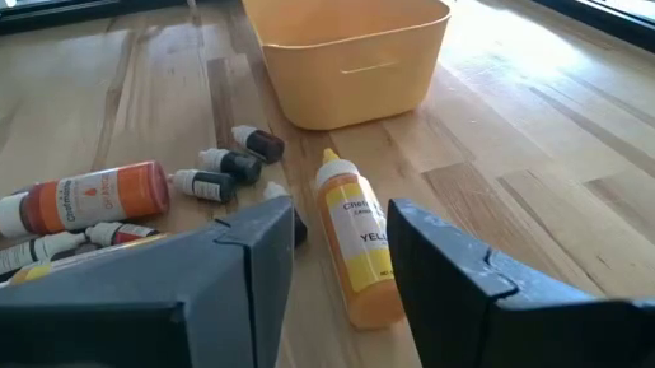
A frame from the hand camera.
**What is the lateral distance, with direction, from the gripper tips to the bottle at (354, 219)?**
I'd say 0.5 in to the right.

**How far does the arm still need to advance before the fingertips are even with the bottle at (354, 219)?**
3.3 in ahead.

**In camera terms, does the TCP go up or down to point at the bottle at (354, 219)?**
Shift down, then it points at the bottle at (354, 219).

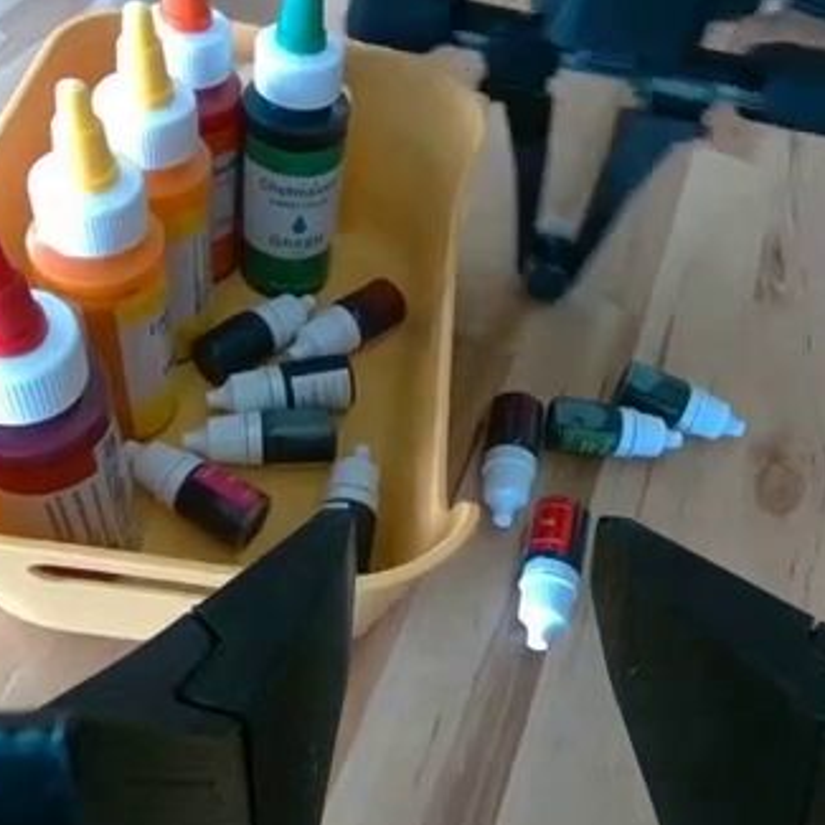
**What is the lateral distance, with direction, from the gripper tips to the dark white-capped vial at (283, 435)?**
I'd say 2.1 in to the left.

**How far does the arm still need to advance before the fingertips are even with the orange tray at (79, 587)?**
2.5 in ahead.

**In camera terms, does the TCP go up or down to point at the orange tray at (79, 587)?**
Shift down, then it points at the orange tray at (79, 587).

